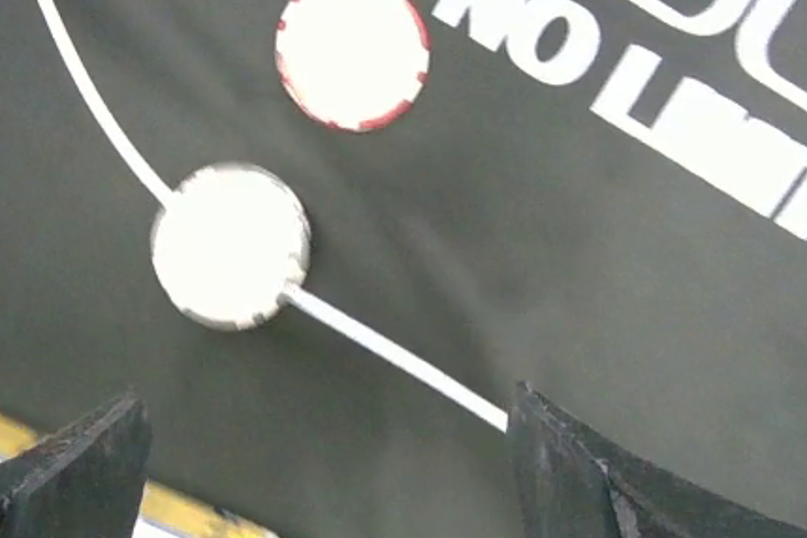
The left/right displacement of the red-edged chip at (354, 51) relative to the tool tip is 0.006 m right.
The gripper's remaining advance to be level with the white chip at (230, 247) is 0.065 m.
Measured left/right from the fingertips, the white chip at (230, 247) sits 0.029 m left.
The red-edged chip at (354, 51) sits 0.203 m from the camera.
